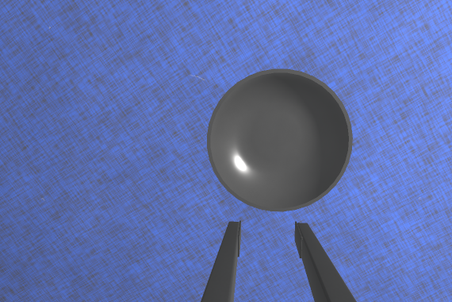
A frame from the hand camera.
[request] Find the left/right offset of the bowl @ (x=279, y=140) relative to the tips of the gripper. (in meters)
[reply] 0.016 m right
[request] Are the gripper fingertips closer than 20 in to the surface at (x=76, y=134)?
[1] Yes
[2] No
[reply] [1]
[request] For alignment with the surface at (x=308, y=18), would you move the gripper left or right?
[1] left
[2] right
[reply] [2]
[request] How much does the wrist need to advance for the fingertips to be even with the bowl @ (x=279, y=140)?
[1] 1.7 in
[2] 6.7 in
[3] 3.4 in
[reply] [3]
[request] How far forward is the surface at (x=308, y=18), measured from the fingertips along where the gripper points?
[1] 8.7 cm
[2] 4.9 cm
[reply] [1]
